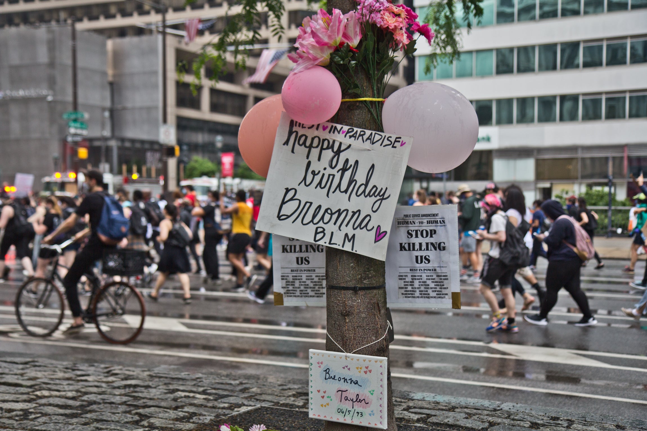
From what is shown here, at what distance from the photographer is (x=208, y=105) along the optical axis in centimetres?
6838

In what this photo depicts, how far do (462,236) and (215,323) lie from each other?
289 inches

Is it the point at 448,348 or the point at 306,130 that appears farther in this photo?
the point at 448,348

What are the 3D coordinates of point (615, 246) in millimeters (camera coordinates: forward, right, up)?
(21734, 10039, -1073)

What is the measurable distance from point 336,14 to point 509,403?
3.44m

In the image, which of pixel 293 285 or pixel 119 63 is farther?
pixel 119 63

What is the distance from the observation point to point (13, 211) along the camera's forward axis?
13234 millimetres

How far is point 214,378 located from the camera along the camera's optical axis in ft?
19.5

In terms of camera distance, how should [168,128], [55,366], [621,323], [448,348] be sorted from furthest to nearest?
[168,128], [621,323], [448,348], [55,366]

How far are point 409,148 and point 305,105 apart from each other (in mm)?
576

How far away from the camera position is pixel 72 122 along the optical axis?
31.6 m

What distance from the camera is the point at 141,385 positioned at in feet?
18.2

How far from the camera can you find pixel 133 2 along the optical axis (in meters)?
76.4

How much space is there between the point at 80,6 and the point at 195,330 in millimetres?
80391

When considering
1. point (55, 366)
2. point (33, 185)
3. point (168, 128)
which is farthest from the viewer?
point (33, 185)

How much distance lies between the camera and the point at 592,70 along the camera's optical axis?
34.5m

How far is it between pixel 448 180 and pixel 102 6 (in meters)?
57.4

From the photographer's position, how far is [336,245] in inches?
125

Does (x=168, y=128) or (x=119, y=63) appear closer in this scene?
(x=168, y=128)

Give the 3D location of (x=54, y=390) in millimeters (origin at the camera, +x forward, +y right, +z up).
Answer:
(5273, -2246, -1461)

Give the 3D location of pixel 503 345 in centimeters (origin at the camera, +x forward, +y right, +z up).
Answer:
(774, 220, -159)

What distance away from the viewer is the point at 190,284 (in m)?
13.8

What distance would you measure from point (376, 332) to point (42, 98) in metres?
64.1
